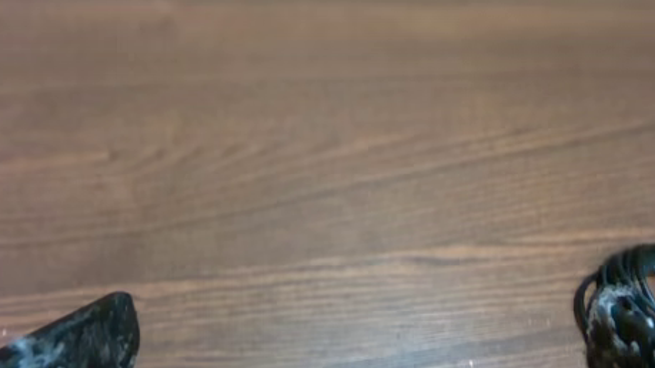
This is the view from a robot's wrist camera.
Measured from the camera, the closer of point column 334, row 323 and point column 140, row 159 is point column 334, row 323.
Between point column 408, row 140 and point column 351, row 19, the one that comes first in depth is point column 408, row 140.
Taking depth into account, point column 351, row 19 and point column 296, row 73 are 5.3 in apart.
